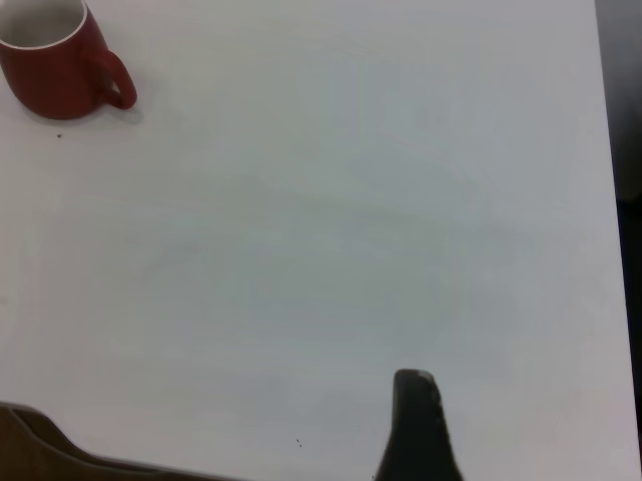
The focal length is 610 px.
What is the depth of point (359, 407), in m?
0.468
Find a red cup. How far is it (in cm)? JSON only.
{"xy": [61, 70], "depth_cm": 52.2}
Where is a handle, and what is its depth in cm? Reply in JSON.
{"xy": [123, 99], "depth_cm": 56.3}
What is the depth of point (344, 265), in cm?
52.6
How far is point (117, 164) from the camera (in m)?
0.563
